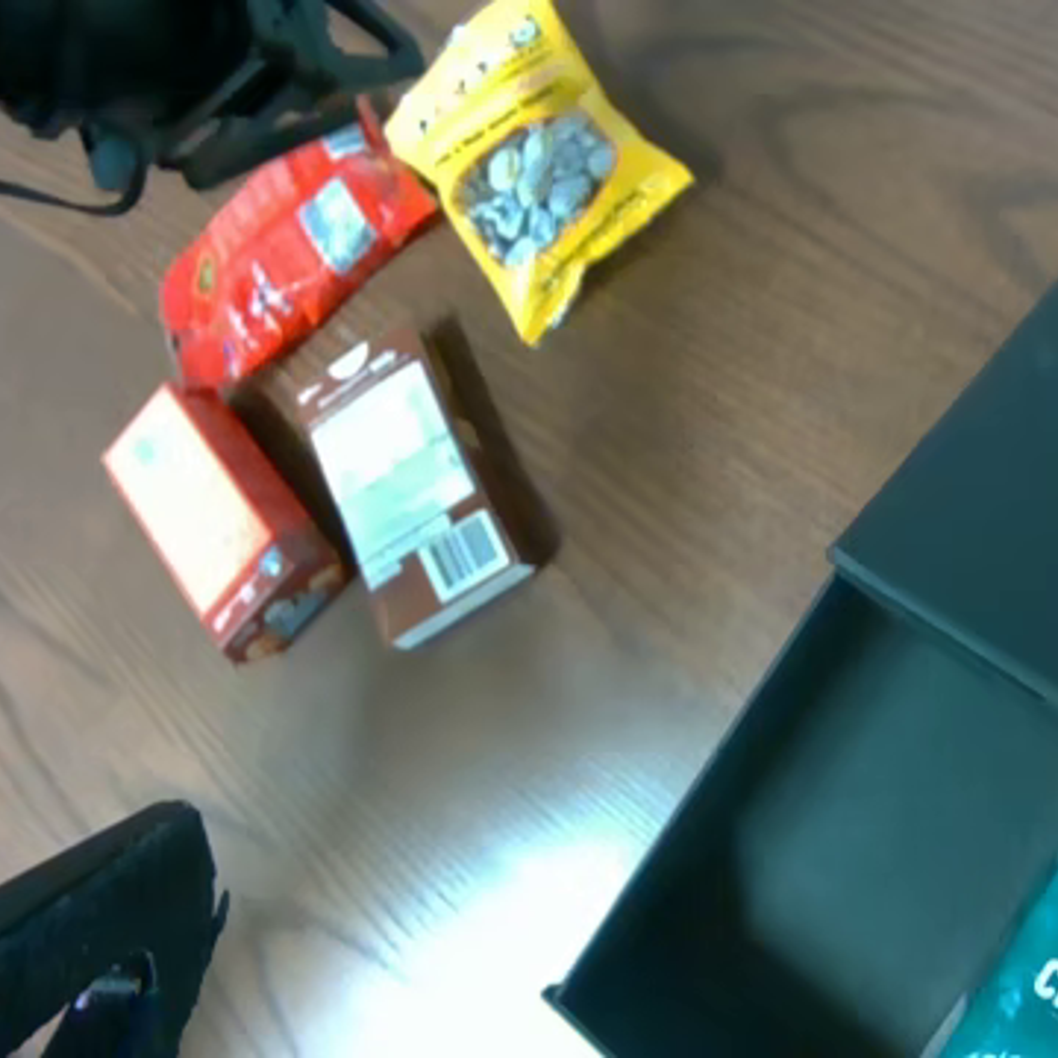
**Question:** If the wrist turned the camera toward the red snack bag near 327,210, would it be turning right or left?
Options: right | left
**Answer:** left

**Question:** If this photo were rotated 90 degrees counterclockwise, would the red snack bag near 327,210 end up nearer the top or bottom?
Options: top | bottom
**Answer:** bottom

